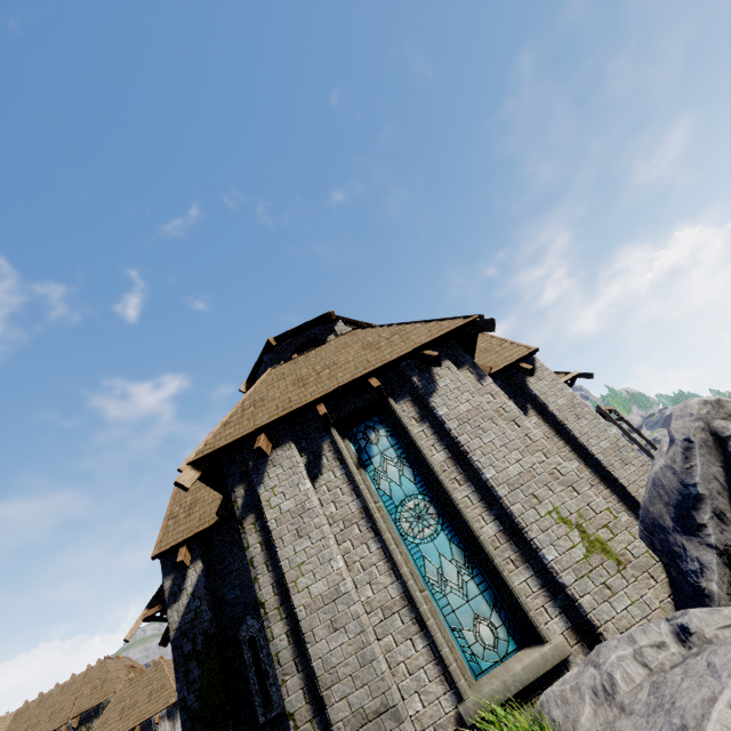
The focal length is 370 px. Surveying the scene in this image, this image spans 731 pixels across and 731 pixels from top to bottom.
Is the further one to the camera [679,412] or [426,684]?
[679,412]

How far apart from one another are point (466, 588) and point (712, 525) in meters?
3.68

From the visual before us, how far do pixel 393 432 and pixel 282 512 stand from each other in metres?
2.69

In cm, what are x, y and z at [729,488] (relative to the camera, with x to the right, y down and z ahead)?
(558, 188, 561)

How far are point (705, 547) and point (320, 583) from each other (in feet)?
18.8

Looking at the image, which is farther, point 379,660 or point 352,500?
point 352,500

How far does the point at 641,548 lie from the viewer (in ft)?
18.9

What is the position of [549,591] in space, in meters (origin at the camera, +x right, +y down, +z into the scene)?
(2.85, 3.48, 5.64)

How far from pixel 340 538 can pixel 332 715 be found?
2287 mm

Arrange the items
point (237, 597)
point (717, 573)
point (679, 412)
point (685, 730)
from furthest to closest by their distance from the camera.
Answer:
point (237, 597) > point (679, 412) > point (717, 573) > point (685, 730)

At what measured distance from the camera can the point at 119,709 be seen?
25.2 metres

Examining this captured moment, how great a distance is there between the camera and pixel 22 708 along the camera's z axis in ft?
96.2

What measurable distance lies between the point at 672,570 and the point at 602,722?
103 inches

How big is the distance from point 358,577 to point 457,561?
170 cm

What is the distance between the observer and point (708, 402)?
606 cm

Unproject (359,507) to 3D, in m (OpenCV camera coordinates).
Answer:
(-0.12, 2.64, 6.79)

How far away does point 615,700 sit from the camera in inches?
159

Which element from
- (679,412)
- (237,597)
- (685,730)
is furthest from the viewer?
(237,597)

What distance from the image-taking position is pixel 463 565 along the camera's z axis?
6.16 metres

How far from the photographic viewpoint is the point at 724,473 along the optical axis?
5.68 m

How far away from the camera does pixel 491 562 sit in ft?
19.5

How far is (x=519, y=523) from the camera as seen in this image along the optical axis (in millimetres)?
6070
